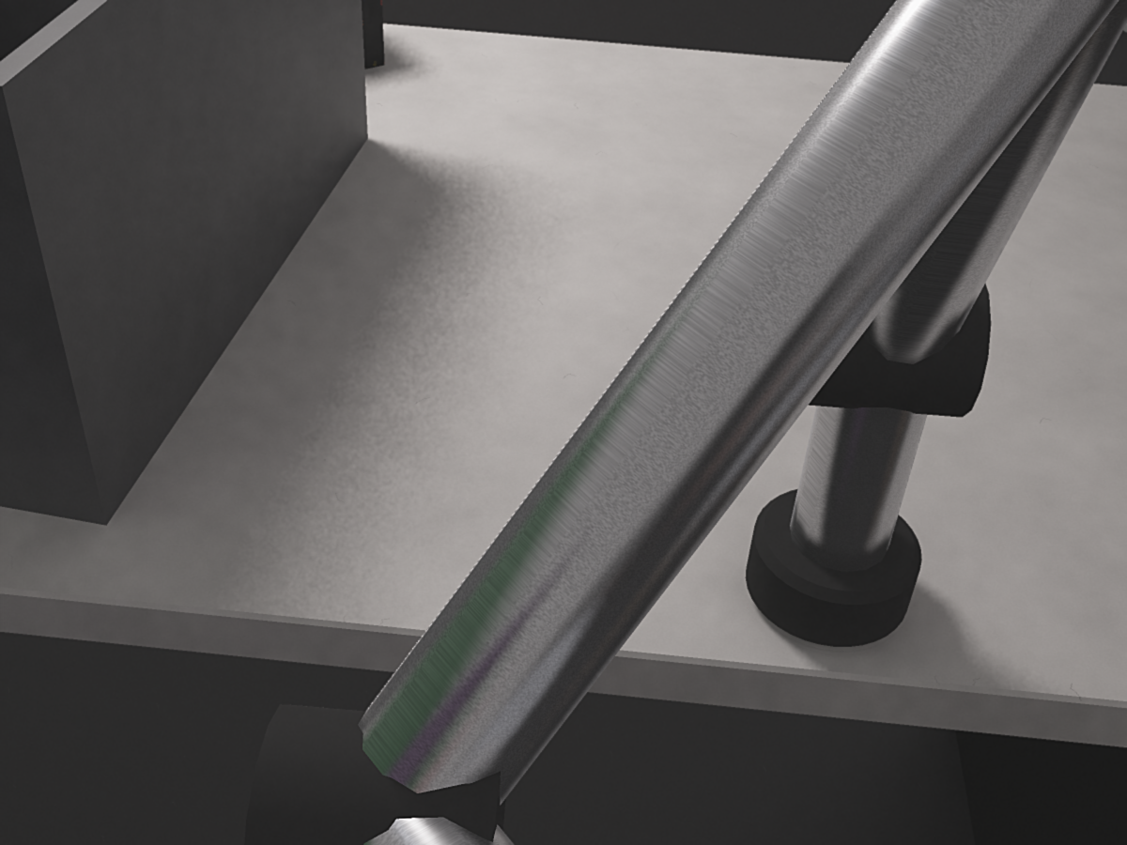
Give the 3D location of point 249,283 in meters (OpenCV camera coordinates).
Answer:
(-0.177, -0.079, 0.742)

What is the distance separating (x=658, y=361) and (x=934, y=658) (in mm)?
313

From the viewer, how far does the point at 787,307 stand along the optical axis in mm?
312

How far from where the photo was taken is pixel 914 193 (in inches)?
12.20

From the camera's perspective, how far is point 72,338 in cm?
55.4

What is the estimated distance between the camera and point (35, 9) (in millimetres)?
895

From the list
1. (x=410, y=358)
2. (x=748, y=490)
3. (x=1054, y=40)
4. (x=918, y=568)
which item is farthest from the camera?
(x=410, y=358)

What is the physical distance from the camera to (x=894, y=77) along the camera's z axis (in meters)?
0.309

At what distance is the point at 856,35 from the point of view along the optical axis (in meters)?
3.024

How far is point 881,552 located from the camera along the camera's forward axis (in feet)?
1.859

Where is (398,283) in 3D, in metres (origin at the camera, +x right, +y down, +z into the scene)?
(-0.098, -0.083, 0.782)

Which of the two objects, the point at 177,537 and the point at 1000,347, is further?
the point at 1000,347

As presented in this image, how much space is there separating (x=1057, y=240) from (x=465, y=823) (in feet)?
2.203

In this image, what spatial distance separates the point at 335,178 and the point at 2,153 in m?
0.380

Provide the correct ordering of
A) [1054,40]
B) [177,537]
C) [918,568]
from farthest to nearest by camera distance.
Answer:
[177,537] > [918,568] > [1054,40]

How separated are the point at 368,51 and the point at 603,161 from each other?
0.220 metres

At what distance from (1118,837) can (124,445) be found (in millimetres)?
819

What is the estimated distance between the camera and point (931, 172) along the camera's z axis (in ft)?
1.015

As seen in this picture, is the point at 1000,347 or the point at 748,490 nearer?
the point at 748,490

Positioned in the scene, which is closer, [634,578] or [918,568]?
[634,578]

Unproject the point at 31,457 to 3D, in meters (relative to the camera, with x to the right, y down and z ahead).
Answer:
(-0.241, 0.016, 0.595)

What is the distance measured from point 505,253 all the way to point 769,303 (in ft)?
1.680

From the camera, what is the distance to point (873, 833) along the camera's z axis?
139.1cm
